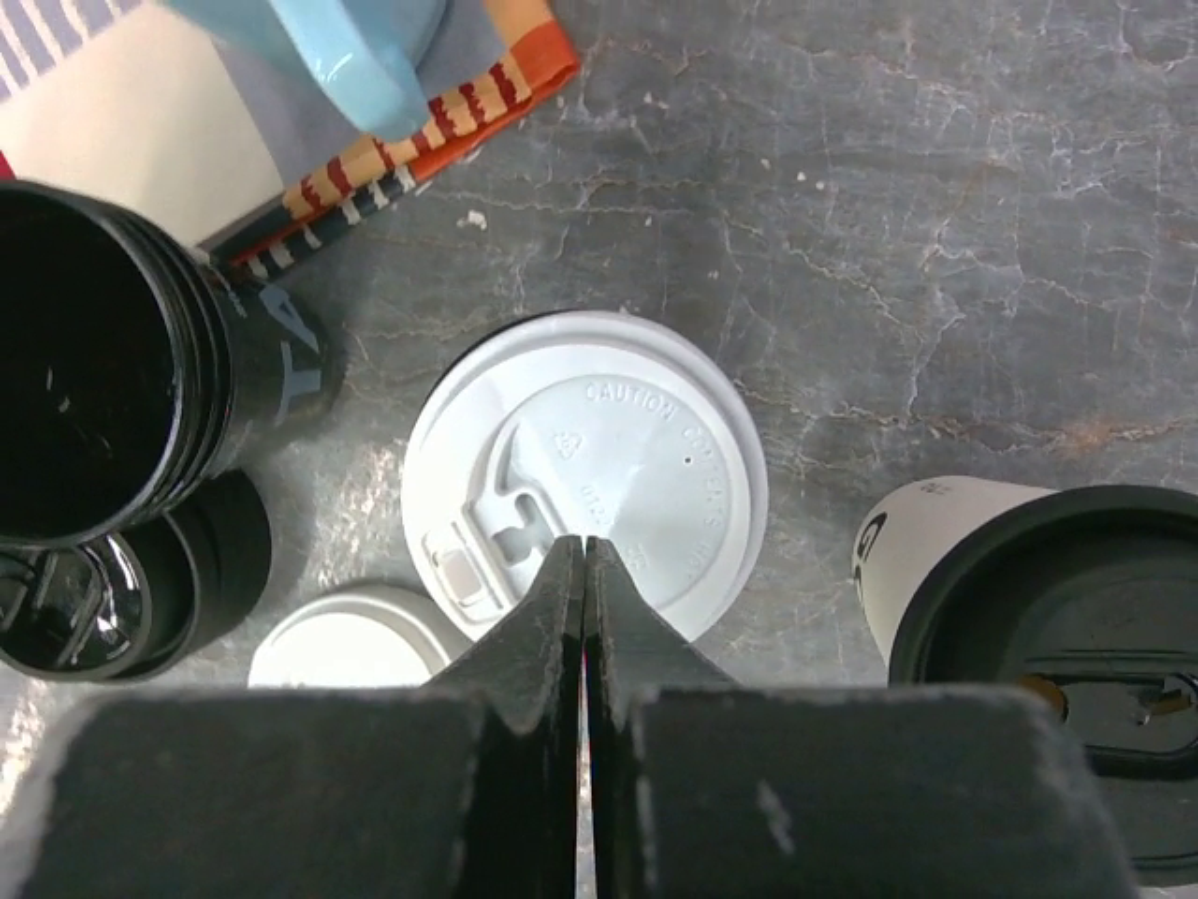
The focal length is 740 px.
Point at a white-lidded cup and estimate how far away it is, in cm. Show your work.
Pixel: (584, 478)
Endpoints: (403, 475), (766, 475)
Size in pixels = 766 - 403 = 363 px
Actual size ~ 8.6 cm
Distance = focal length * actual size / size in pixels = 740 * 8.6 / 363 = 17.5 cm
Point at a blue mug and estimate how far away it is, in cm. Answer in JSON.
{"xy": [321, 29], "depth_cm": 16.8}
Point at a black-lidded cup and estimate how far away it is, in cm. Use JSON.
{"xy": [1058, 628], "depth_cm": 14.3}
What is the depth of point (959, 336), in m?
0.257
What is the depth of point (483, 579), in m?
0.170
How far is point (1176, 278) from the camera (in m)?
0.247
